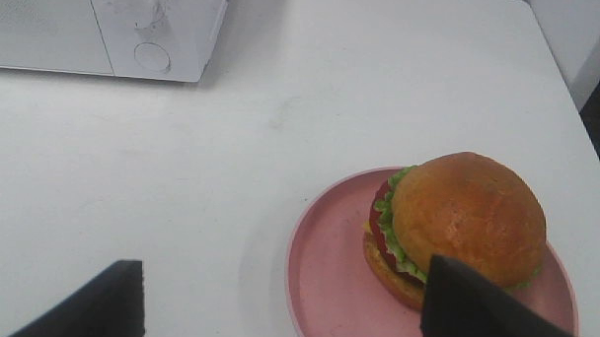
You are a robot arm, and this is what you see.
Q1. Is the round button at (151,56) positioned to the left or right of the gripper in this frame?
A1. left

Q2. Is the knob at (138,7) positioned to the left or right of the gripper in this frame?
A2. left

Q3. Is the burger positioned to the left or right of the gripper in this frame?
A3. right

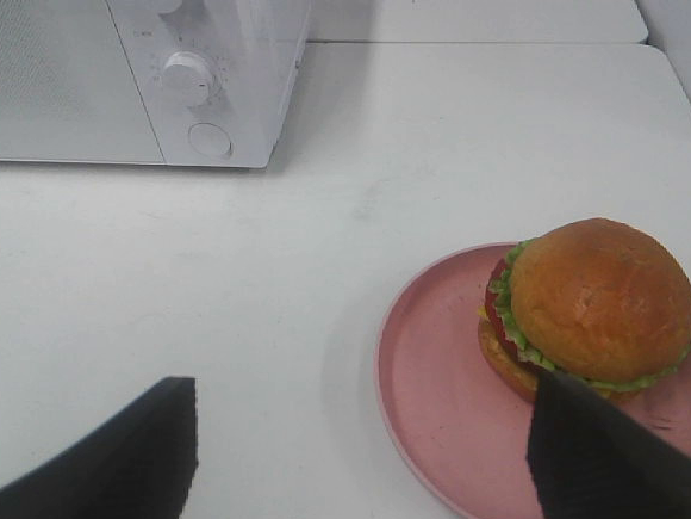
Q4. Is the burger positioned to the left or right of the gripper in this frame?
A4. right

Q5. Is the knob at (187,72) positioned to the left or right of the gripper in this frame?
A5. left

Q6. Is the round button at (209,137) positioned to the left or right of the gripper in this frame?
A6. left

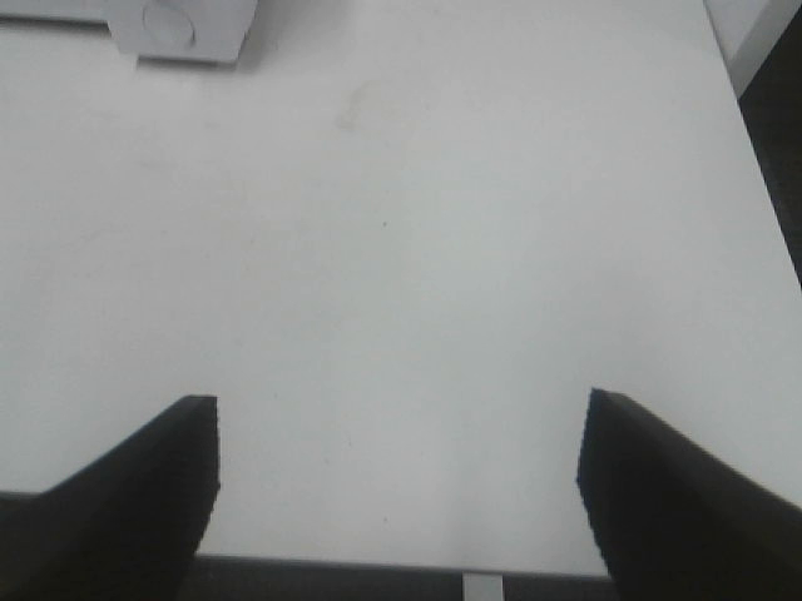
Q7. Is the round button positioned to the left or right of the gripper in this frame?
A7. left

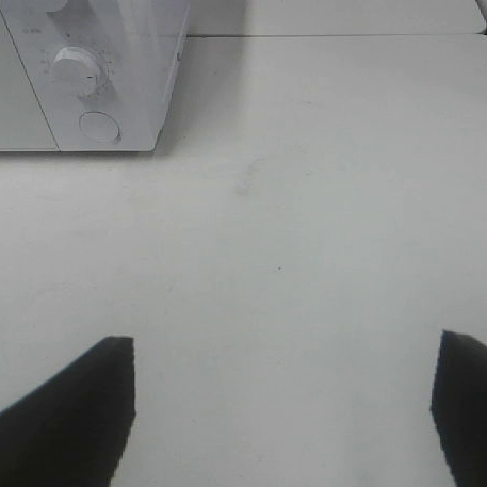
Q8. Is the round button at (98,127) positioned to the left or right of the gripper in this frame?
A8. left

